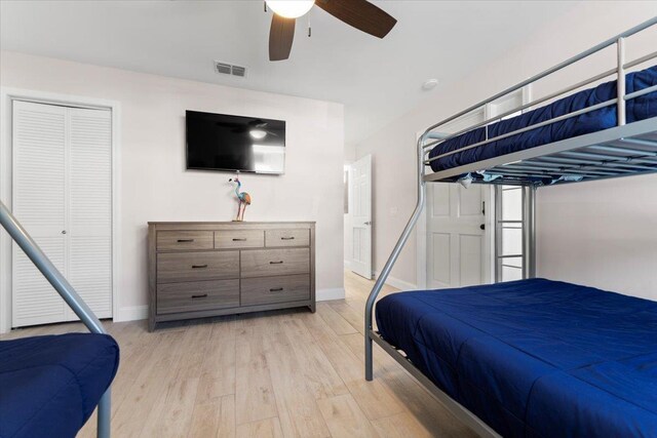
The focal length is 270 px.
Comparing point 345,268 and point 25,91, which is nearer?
point 25,91

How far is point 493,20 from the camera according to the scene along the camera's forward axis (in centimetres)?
203

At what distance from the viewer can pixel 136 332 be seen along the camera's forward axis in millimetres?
2365

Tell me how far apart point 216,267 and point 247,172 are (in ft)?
3.59

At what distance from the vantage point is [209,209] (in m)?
2.90

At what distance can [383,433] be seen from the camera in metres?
1.23

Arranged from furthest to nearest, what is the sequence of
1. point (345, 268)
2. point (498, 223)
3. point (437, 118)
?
point (345, 268) → point (437, 118) → point (498, 223)

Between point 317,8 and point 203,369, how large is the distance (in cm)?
260

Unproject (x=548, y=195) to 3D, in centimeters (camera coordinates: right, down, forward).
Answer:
(173, -19, 210)

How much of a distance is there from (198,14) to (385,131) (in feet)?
9.35

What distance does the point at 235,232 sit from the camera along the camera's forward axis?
2.58 metres

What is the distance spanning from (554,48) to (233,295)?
3.37 metres

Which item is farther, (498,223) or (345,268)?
(345,268)

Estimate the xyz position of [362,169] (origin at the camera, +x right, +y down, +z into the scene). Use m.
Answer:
(0.60, -0.86, 4.68)

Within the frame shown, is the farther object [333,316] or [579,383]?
[333,316]

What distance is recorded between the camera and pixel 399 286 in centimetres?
374

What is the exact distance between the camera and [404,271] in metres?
3.68

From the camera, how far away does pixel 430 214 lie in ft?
11.0

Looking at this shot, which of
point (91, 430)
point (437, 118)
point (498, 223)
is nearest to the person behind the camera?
point (91, 430)

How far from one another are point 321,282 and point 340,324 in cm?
82

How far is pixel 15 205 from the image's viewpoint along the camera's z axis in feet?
7.91

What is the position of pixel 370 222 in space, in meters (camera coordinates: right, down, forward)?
(0.68, 0.05, 4.40)

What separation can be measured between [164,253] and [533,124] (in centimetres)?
272
